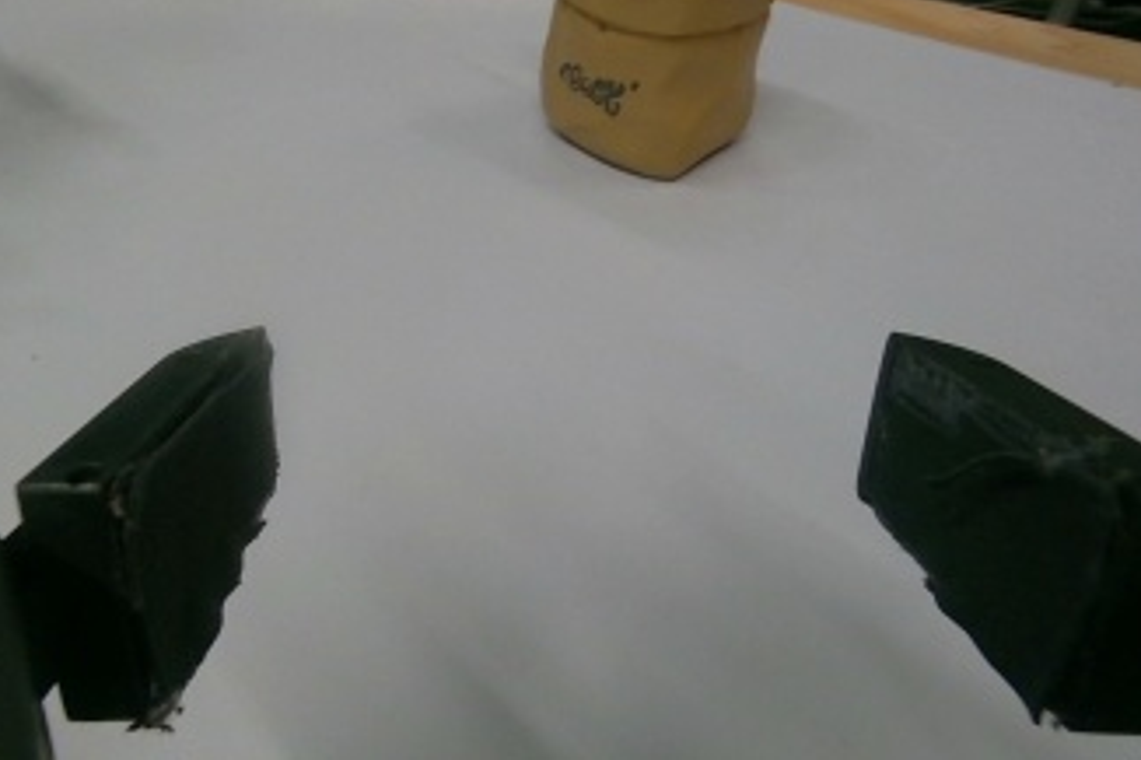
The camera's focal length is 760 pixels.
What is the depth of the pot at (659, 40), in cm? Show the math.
Physical span ≈ 7.7 cm
Opposite edges: (550, 30), (758, 58)
Apparent span = √((758 - 550)² + (58 - 30)²) = 210 px
Distance from the camera = focal length × physical span / apparent span = 760 × 7.7 / 210 = 27.9 cm
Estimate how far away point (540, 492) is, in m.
0.20
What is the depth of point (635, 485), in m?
0.20
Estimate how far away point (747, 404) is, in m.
0.21
